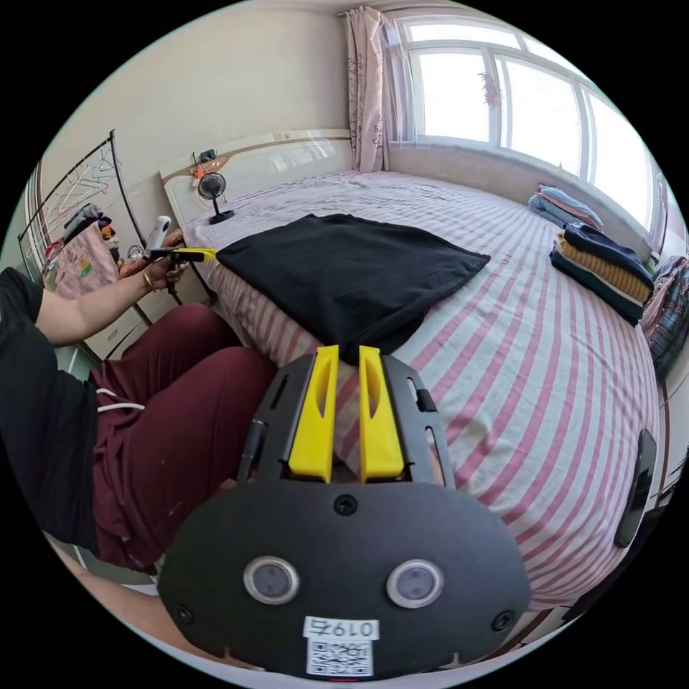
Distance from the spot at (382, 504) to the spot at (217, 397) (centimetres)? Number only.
28.2
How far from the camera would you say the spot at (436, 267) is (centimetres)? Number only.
34.5
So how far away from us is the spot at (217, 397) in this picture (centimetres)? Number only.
24.8
